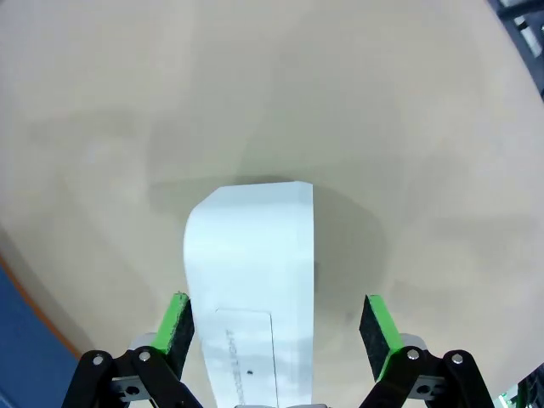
- Calculate the distance from the point at (238, 369) to the point at (182, 320). I need it in inches.
- 1.2 in
- Does the point at (118, 87) lie beyond 3 in of the camera?
- Yes
- Could you estimate how far the point at (112, 43) is from the camera? I need it in inches.
- 5.7 in
- Give the depth of the point at (258, 14) relative to the camera. I need it in inches.
- 5.3 in
- Distance of the point at (182, 320) from the lens? I need it in inches.
- 4.6 in
